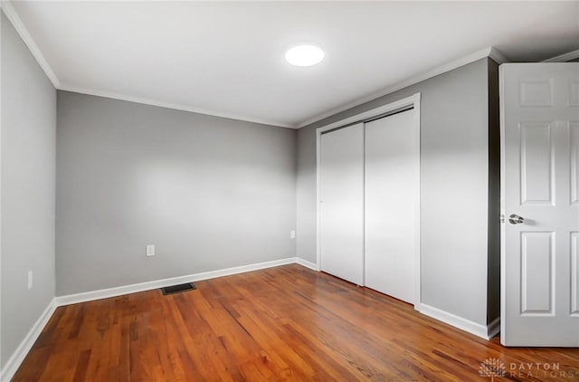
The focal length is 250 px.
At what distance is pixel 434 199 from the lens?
2326mm

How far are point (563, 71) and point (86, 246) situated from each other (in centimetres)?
448

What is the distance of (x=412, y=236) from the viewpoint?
8.34 ft

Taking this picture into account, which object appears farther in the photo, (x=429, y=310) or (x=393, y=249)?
(x=393, y=249)

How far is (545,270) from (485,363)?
82 centimetres

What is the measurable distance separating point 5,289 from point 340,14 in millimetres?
2670

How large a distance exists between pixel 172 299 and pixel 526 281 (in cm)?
319

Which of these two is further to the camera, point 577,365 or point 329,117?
point 329,117

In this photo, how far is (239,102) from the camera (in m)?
3.15

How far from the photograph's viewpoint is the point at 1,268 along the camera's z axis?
1.49 metres

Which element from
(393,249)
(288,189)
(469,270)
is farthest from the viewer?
(288,189)

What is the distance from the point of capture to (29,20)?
1.64m

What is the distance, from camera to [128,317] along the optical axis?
2357 mm

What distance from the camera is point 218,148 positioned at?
3.53 meters

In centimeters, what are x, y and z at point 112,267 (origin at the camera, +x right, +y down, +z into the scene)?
(-197, 85, 284)

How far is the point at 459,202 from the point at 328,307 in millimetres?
1544

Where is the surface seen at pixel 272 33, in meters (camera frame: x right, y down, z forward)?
(-0.12, -1.10, 1.79)

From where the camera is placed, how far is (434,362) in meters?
1.71

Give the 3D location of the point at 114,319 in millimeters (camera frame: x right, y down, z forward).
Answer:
(-1597, 1168, 2324)

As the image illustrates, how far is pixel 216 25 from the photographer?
5.59 feet

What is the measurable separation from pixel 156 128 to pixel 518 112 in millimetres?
3540

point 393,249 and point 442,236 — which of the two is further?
point 393,249

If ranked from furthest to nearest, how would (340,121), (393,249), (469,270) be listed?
(340,121) → (393,249) → (469,270)
